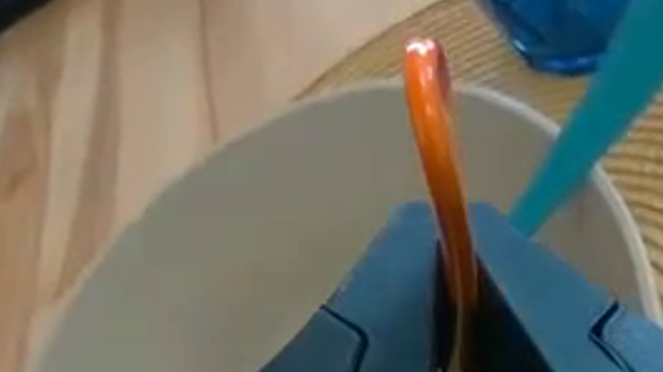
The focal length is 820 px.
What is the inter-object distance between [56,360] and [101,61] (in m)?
0.273

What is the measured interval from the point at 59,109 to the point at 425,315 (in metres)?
0.427

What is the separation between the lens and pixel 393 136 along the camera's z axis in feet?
0.761

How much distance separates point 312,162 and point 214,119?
146mm

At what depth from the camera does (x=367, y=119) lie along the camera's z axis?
0.762 ft

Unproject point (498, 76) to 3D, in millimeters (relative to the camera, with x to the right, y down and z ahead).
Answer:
(62, -41, 298)

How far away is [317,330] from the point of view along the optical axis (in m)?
0.073

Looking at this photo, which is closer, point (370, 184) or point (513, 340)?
point (513, 340)

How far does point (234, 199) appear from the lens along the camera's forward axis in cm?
25.2

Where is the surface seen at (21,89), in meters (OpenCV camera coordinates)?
(-0.188, -0.060, 0.507)

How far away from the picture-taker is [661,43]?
0.531ft

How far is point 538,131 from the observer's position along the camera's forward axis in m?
0.188

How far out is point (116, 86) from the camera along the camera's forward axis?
17.57 inches

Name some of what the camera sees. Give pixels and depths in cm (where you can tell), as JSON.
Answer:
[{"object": "orange-handled spoon", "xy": [435, 167]}, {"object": "bowl", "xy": [214, 292], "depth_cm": 25.9}]

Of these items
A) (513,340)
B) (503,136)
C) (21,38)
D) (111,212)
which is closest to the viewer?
(513,340)

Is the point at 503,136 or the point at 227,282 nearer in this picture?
the point at 503,136

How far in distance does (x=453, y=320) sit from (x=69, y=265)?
1.014 feet

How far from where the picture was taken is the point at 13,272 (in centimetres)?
39.1
